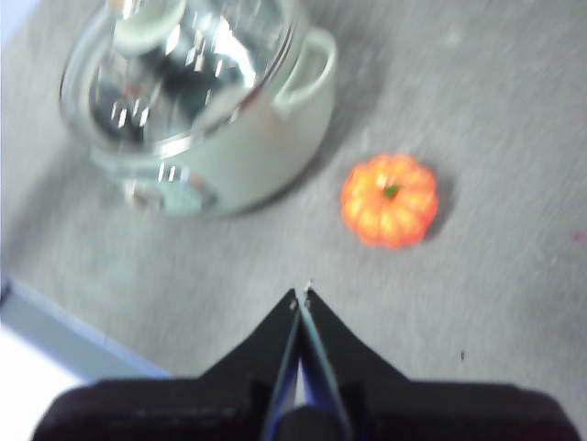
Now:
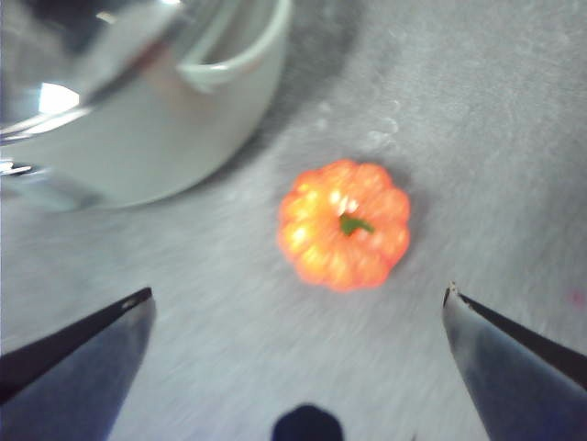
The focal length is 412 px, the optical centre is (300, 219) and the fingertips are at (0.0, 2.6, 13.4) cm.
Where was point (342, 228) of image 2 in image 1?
[386, 195]
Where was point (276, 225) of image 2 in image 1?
[339, 212]
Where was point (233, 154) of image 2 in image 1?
[301, 171]
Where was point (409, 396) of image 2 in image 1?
[455, 322]
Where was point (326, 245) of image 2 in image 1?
[376, 209]
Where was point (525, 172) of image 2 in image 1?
[522, 155]
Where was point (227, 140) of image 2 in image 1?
[297, 158]
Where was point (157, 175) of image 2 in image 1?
[254, 178]
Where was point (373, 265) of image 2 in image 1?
[411, 218]
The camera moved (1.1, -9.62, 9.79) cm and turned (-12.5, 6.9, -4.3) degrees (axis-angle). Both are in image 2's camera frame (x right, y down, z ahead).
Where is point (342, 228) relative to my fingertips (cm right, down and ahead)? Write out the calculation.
Match in image 1: (386, 195)
Lens distortion: small
With the camera's turn undone = (386, 195) rotated by (12.5, -6.9, 4.3) degrees = (342, 108)
Shift in y = 108 − 228 = -120 px
Pixels from centre = 108 − 219 = -111 px
Depth = (focal length × move down − pixels from centre × move ahead) / shift = (412 × (-9.62) − (-111) × 9.79) / (-120) = (-3963.44 − (-1086.69)) / (-120) = -2876.75 / (-120) = 24.0 cm
Right of the camera = (x − centre x) × depth / focal length = (342 − 300) × 24.0 / 412 = 2.4 cm
Down from the camera = (y − centre y) × depth / focal length = (228 − 219) × 24.0 / 412 = 0.5 cm
From the fingertips = (right, down, depth) − fingertips = (2.4, 0.5, 24.0) − (0.0, 2.6, 13.4) = (2.4, -2.1, 10.6) cm
Between the fingers? no
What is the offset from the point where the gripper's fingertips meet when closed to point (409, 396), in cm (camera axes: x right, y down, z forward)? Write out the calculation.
Match in image 1: (455, 322)
Lens distortion: small
With the camera's turn undone = (455, 322) rotated by (12.5, -6.9, 4.3) degrees = (392, 237)
Shift in y = 237 − 396 = -159 px
Pixels from centre = 237 − 219 = 18 px
Depth = (focal length × move down − pixels from centre × move ahead) / shift = (412 × (-9.62) − 18 × 9.79) / (-159) = (-3963.44 − 176.22) / (-159) = -4139.66 / (-159) = 26.0 cm
Right of the camera = (x − centre x) × depth / focal length = (409 − 300) × 26.0 / 412 = 6.9 cm
Down from the camera = (y − centre y) × depth / focal length = (396 − 219) × 26.0 / 412 = 11.2 cm
From the fingertips = (right, down, depth) − fingertips = (6.9, 11.2, 26.0) − (0.0, 2.6, 13.4) = (6.9, 8.6, 12.6) cm
Between the fingers? no
